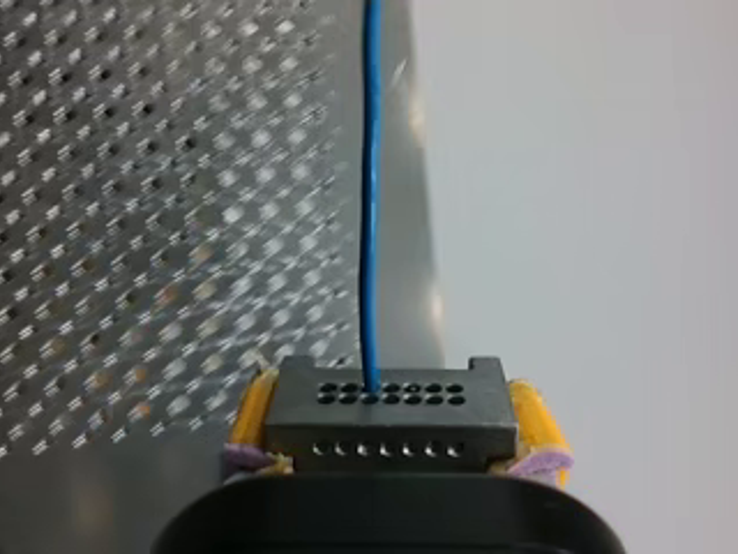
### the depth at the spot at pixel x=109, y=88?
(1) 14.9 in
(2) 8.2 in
(1)

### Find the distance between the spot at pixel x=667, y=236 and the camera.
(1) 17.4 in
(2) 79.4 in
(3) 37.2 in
(1)

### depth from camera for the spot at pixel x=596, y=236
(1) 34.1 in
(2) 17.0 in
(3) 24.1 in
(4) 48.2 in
(2)

